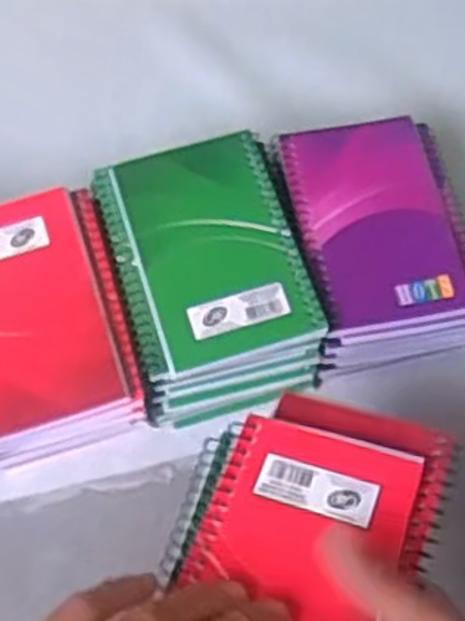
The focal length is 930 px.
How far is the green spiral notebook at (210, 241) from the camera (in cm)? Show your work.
Opposite edges: (168, 150), (231, 366)
Real span ≈ 11.9 cm
Span in the image = √((231 − 168)² + (366 − 150)²) = 225 px
Distance = focal length × real span ÷ span in the image = 930 × 11.9 ÷ 225 = 49.2 cm
